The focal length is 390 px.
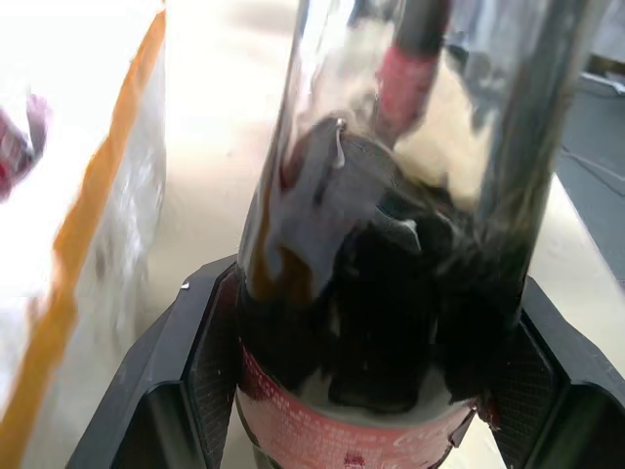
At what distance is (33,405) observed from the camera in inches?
2.75

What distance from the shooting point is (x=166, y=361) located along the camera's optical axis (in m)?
0.061

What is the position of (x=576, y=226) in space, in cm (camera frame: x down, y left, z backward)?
(-0.7, -19.3, -27.8)

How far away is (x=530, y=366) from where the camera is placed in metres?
0.064

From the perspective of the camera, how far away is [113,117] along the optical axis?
0.368ft

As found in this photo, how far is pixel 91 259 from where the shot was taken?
96 millimetres

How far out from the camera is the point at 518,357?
0.221 ft

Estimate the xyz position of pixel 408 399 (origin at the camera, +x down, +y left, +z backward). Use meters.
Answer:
(0.026, -0.015, -0.061)

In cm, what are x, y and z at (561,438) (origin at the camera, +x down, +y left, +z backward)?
(3.2, -3.9, -6.0)

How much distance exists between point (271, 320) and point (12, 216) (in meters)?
0.065

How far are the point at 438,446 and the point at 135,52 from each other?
0.483 ft

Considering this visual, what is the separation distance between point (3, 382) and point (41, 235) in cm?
3.1

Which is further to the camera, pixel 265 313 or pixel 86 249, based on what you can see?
pixel 86 249

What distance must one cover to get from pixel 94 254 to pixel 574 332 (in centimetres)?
10.7

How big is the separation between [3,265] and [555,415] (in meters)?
0.104

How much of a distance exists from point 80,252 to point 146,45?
0.298 ft

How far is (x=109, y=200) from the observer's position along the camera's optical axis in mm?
111

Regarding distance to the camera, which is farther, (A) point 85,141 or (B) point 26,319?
(A) point 85,141

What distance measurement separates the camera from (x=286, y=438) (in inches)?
2.74

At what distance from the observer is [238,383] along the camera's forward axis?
0.077 meters

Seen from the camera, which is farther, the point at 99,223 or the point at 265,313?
the point at 99,223
